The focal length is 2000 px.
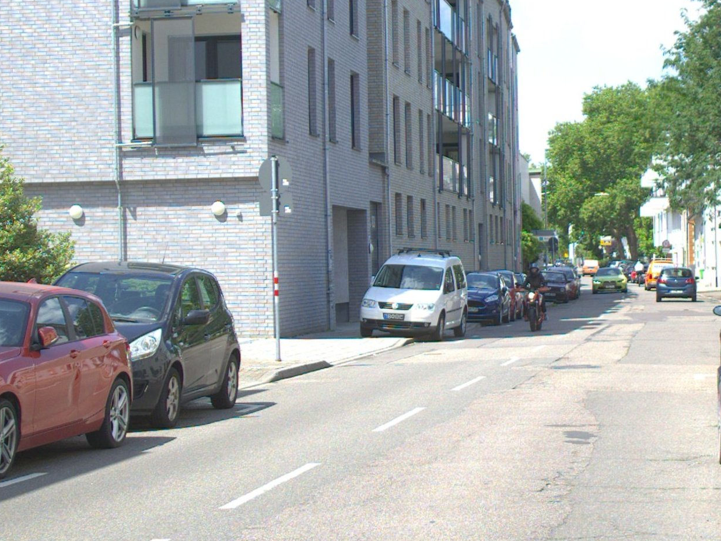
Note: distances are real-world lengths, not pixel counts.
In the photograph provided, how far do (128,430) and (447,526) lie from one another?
692 cm

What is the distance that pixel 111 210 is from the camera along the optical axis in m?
41.3

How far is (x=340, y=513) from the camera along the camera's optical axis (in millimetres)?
11678

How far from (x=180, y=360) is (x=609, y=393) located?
5.72m

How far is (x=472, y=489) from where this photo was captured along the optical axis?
13.1 metres

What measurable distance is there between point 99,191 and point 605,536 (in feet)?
103

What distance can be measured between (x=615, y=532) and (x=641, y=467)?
367 centimetres

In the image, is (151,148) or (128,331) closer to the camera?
(128,331)

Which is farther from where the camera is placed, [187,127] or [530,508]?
[187,127]

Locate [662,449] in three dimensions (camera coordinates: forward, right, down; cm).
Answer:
(1629, 246, 145)

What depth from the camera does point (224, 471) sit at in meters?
14.7

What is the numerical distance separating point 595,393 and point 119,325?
23.5 feet

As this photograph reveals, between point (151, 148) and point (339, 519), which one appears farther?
point (151, 148)

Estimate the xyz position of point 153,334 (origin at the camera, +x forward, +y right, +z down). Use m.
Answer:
(19.82, -2.05, 0.63)

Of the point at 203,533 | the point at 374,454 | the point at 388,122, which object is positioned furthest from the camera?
the point at 388,122

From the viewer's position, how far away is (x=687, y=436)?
57.0 ft

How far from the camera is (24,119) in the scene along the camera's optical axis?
136 ft

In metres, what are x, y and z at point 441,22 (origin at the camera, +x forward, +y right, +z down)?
(66.34, 2.67, -8.16)

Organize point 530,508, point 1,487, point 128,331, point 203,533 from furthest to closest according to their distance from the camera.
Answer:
point 128,331 > point 1,487 > point 530,508 > point 203,533

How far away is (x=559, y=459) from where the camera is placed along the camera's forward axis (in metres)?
15.2

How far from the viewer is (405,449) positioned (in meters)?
16.2

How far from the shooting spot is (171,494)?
43.0 ft

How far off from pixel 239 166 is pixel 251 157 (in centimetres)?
31
